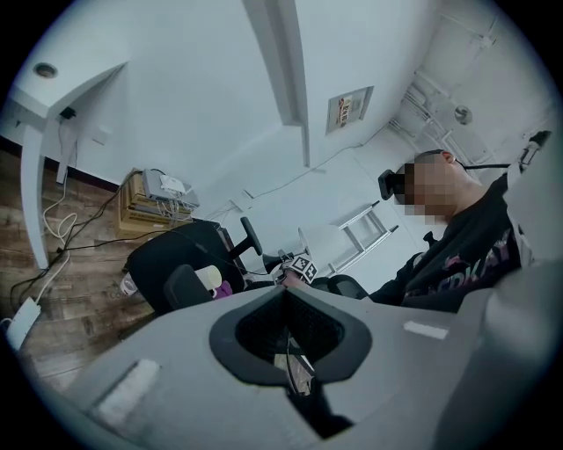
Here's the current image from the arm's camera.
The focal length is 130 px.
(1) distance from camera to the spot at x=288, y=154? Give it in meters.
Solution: 1.256 m.
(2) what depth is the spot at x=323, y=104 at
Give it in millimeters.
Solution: 771 mm.
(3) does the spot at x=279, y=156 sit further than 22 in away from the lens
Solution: Yes.
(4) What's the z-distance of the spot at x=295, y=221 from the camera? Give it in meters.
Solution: 1.546 m.
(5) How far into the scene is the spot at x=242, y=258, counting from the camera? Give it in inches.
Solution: 64.1 in.
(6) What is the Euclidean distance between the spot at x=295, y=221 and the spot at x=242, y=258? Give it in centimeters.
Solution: 81.6 cm.
